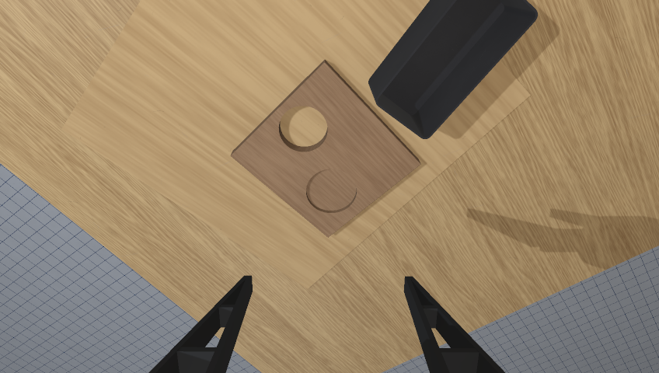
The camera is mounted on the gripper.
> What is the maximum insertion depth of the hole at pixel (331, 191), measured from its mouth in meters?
About 0.005 m.
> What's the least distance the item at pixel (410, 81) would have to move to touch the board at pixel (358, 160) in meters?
About 0.013 m.
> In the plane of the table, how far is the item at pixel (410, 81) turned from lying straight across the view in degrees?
About 54°.
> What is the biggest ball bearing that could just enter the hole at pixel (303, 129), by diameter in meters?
About 0.045 m.
